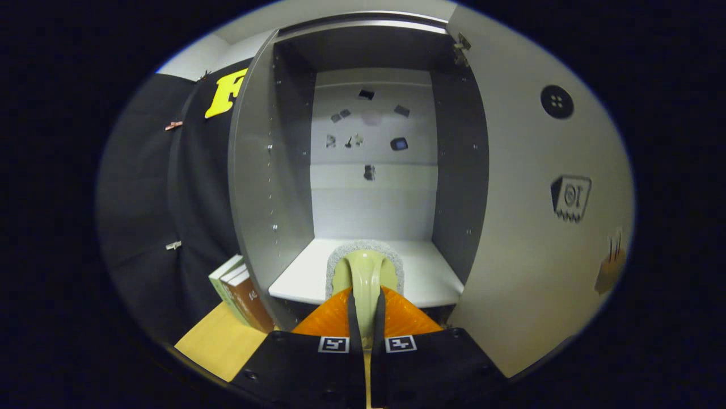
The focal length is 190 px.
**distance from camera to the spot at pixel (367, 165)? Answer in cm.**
48.9 cm.

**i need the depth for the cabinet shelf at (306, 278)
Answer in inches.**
13.1 in.

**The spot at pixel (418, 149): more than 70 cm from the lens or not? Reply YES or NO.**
NO.

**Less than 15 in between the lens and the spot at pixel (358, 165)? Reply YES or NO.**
NO.

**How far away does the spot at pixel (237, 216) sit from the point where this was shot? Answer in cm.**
22.2 cm.

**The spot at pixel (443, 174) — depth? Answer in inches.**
16.9 in.

